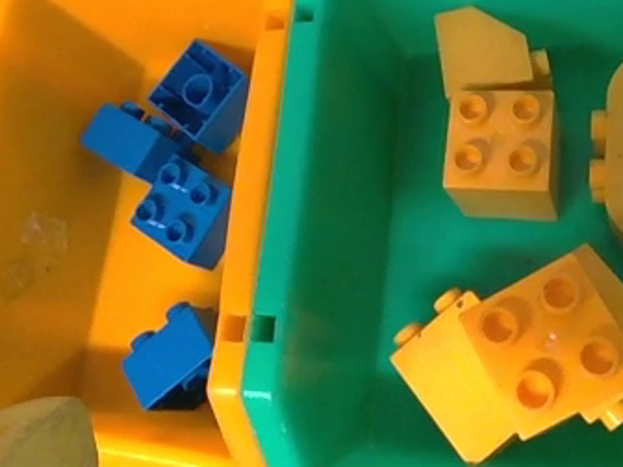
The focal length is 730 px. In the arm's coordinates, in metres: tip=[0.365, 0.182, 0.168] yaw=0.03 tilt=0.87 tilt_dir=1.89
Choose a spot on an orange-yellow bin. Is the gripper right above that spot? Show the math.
Orange-yellow bin: pixel (32, 286)
Spot straight below the gripper: (526, 431)
Gap right in the image: about -0.170 m
Gap up in the image: about 0.052 m
Image right, in the arm's axes = (cos(yaw), sin(yaw)) = (cos(0.03), sin(0.03)) = (1.000, 0.030)
Image up, in the arm's axes = (-sin(yaw), cos(yaw)) = (-0.030, 1.000)
Move = gap right * image right + gap up * image up = -0.170 * (1.000, 0.030) + 0.052 * (-0.030, 1.000) = (-0.172, 0.047) m
Target = tip + move = (0.365, 0.182) + (-0.172, 0.047) = (0.193, 0.229) m
Length of the move = sqrt((-0.172)^2 + 0.047^2) = 0.178 m
Lined up (within 0.02 m)? 0.178 >= 0.02, so no
